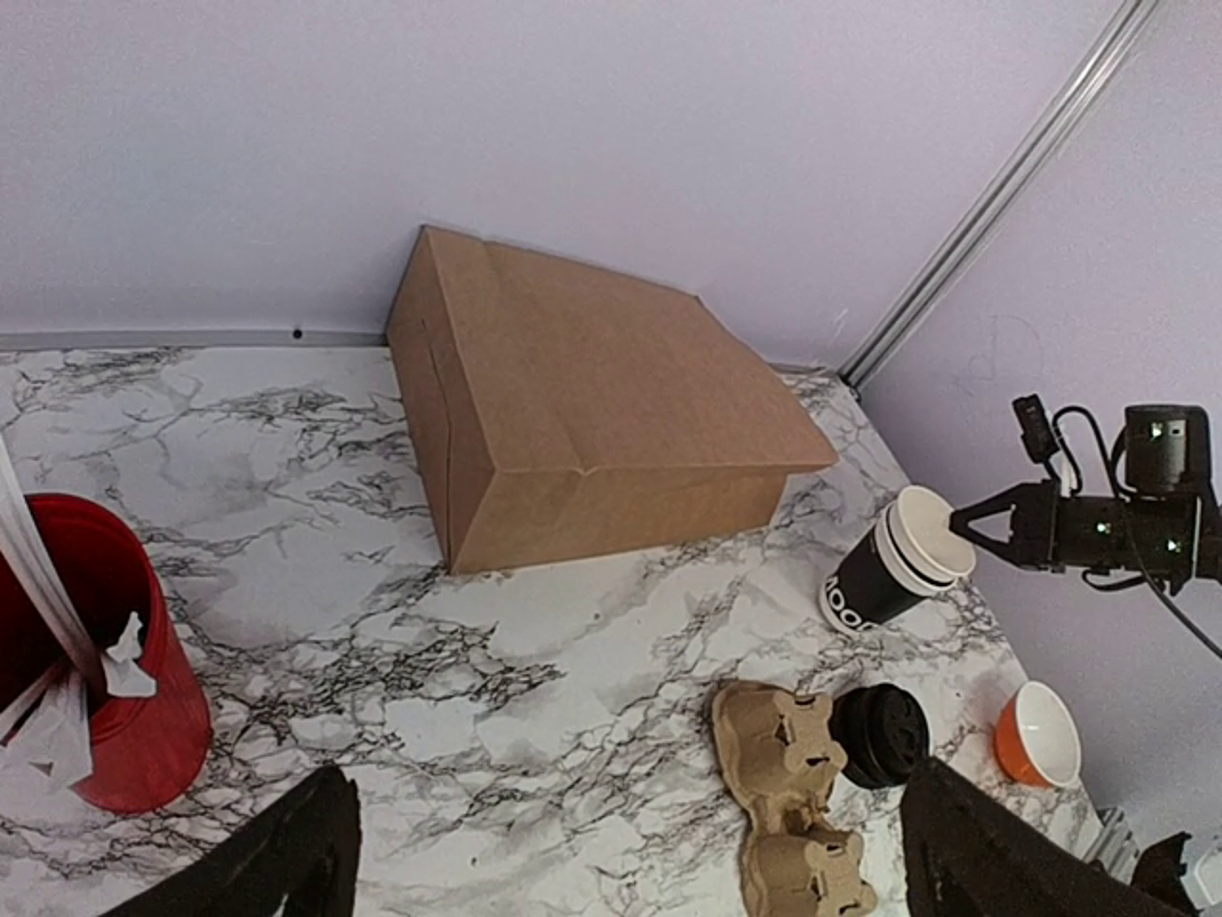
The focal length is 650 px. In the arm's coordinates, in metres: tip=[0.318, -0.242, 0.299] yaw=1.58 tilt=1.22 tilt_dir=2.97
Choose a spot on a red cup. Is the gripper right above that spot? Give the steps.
Red cup: pixel (149, 744)
Going straight down, the gripper lands at: (404, 898)
Error right in the image: about -0.131 m
Error up in the image: about 0.032 m
Image right, in the arm's axes = (cos(yaw), sin(yaw)) = (cos(1.58), sin(1.58)) = (-0.009, 1.000)
Image up, in the arm's axes = (-sin(yaw), cos(yaw)) = (-1.000, -0.009)
Move = error right * image right + error up * image up = -0.131 * (-0.009, 1.000) + 0.032 * (-1.000, -0.009) = (-0.031, -0.131) m
Goal = tip + move = (0.318, -0.242) + (-0.031, -0.131) = (0.287, -0.373) m
Distance to move = sqrt((-0.031)^2 + (-0.131)^2) = 0.135 m
Lined up (within 0.02 m)? 0.135 >= 0.02, so no
